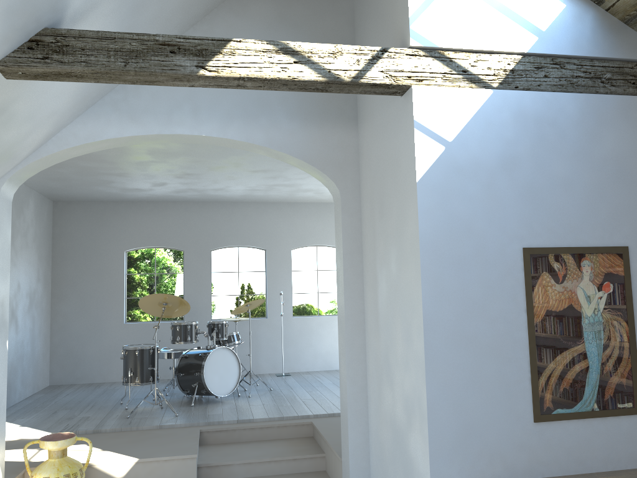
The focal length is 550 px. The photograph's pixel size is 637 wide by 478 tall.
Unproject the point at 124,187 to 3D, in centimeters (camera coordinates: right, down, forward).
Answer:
(-282, -75, 803)

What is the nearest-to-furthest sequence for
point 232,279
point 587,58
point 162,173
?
point 587,58
point 162,173
point 232,279

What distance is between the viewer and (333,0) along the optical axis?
15.4ft

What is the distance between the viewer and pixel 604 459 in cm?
336

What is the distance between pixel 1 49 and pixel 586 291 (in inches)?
143

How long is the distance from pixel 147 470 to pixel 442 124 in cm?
373

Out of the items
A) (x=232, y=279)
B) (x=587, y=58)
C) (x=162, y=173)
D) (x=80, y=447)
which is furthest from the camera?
(x=232, y=279)

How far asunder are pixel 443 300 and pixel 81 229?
24.3 ft

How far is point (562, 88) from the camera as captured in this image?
358 cm

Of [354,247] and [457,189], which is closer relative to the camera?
[457,189]

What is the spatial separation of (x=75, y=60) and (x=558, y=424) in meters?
3.50

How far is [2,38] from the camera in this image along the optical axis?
9.29ft

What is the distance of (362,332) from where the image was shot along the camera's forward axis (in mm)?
4457

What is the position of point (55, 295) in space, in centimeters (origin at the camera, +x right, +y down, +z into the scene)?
(-422, 91, 885)

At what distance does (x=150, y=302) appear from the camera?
6.71 m

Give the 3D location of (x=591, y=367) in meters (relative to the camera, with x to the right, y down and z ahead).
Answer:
(1.69, 0.79, 3.40)

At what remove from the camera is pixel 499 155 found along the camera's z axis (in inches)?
135

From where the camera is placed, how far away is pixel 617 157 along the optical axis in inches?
141

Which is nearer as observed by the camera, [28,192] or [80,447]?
[80,447]

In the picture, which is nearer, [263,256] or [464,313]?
[464,313]

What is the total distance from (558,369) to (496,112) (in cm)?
162

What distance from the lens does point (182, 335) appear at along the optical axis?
6.91 m

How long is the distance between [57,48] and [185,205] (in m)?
6.43
